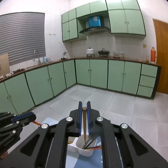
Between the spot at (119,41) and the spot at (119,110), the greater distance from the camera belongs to the spot at (119,41).
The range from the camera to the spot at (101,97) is 163 cm.
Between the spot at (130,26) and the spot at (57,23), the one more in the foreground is the spot at (130,26).
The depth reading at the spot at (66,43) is 239 cm.
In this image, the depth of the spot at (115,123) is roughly 97 cm.
